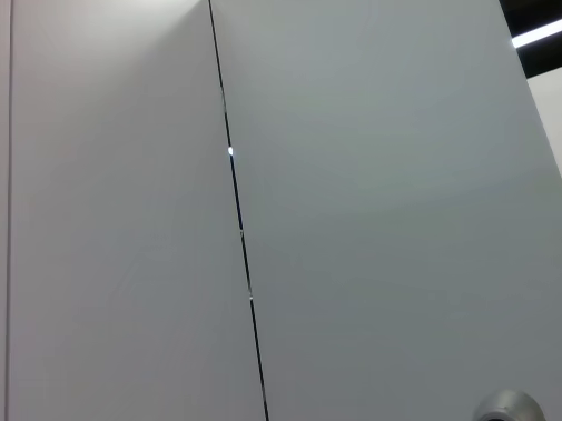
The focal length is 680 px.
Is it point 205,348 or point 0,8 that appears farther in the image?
point 205,348

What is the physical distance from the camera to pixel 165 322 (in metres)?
0.704

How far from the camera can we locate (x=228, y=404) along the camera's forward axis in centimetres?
77.2

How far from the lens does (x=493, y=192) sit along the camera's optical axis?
81.3 cm

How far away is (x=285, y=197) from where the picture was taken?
0.941m

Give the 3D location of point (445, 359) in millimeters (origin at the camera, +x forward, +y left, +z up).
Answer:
(780, -189, -171)

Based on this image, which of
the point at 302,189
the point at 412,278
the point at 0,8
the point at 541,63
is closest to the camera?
the point at 0,8

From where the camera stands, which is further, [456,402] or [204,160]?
[204,160]

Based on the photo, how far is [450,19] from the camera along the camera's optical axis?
2.984 feet

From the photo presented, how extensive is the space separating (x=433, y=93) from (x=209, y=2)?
443mm

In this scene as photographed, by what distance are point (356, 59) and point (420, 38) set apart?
0.297ft

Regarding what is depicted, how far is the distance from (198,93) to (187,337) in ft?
1.261

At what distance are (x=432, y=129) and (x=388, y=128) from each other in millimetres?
58

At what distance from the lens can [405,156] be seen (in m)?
0.877

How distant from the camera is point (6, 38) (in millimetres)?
609

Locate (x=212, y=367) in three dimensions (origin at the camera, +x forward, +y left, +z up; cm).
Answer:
(76.4, 7.8, -17.7)

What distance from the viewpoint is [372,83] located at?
0.932 meters

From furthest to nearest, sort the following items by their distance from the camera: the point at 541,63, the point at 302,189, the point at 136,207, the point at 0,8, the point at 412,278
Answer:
the point at 541,63 → the point at 302,189 → the point at 412,278 → the point at 136,207 → the point at 0,8

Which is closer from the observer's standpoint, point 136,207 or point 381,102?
point 136,207

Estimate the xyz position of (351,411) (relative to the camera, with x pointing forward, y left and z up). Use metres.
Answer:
(0.810, -0.083, -0.240)

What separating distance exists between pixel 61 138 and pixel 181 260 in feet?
0.684

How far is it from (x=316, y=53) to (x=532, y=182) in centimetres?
36.6

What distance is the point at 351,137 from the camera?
922 millimetres
